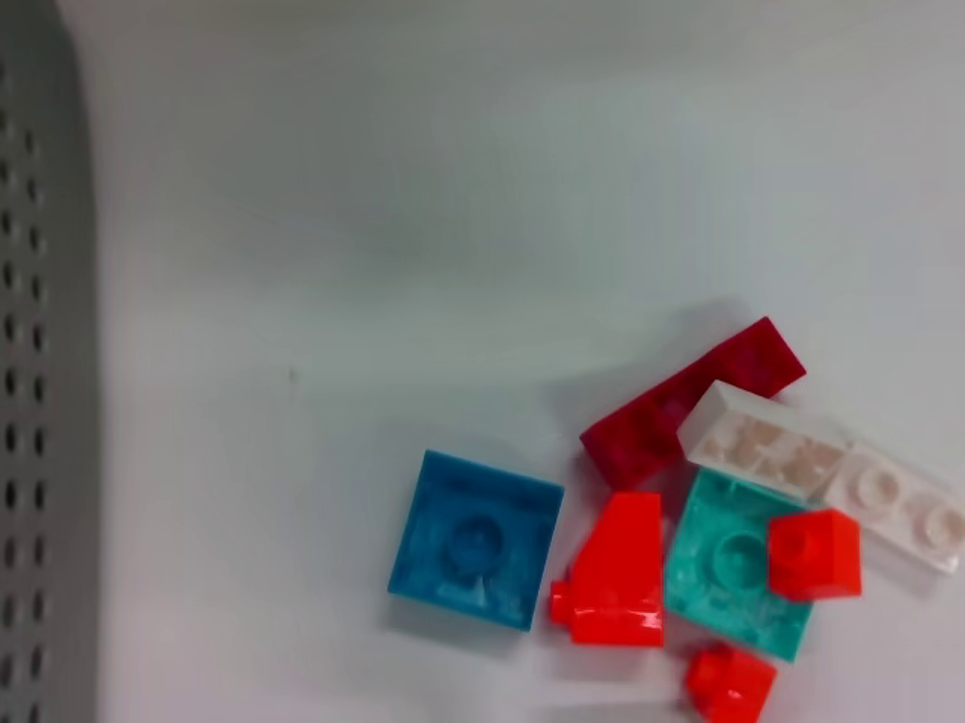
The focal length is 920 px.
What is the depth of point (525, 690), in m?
0.201
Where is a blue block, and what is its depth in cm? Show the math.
Position in the image: (474, 549)
Edges: (458, 610), (497, 470)
Size in the image = sqrt((497 - 458)**2 + (610 - 470)**2) = 145 px
Physical size ~ 3.1 cm
Depth = focal length * physical size / size in the image = 920 * 3.1 / 145 = 19.7 cm
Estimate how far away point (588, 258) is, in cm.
21.4
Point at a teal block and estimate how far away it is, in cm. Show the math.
Position in the image: (715, 576)
Edges: (722, 634), (771, 493)
Size in the image = sqrt((771 - 722)**2 + (634 - 493)**2) = 149 px
Physical size ~ 3.1 cm
Depth = focal length * physical size / size in the image = 920 * 3.1 / 149 = 19.1 cm
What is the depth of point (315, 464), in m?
0.210
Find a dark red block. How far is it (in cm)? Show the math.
Position in the image: (631, 443)
Edges: (597, 466), (785, 347)
Size in the image = sqrt((785 - 597)**2 + (466 - 347)**2) = 222 px
Physical size ~ 4.9 cm
Depth = focal length * physical size / size in the image = 920 * 4.9 / 222 = 20.3 cm
